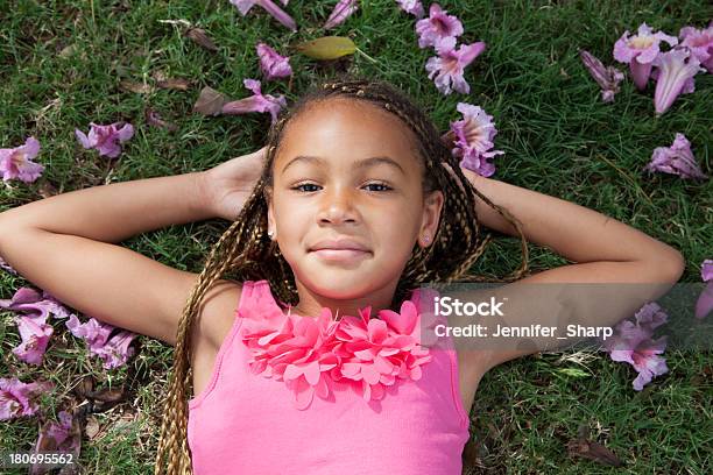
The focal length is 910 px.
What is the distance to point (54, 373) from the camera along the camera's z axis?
3.06 m

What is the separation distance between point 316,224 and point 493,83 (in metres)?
1.11

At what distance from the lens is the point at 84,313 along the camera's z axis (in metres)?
3.02

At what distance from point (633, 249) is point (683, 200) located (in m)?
0.39

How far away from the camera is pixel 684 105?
3.22 meters

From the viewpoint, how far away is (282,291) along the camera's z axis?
2949mm

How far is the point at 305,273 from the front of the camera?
2.49 metres

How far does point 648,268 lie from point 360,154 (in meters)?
1.07

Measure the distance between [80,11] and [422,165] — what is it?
146 centimetres

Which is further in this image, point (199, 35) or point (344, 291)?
point (199, 35)

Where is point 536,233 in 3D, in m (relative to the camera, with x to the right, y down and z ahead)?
(0.59, -0.01, 2.99)

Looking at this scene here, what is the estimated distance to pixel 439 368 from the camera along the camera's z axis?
2.68 m

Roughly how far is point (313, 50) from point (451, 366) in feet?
4.03

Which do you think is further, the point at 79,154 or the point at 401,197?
the point at 79,154

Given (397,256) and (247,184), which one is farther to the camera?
(247,184)

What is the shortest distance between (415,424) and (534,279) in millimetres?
665

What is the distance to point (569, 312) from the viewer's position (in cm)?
292

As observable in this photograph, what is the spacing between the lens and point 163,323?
2889 mm

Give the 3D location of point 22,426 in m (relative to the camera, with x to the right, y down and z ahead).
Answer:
(-1.10, 0.63, 3.00)

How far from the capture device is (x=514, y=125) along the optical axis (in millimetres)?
3207

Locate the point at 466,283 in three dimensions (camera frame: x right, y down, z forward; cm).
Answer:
(36, 15, 299)
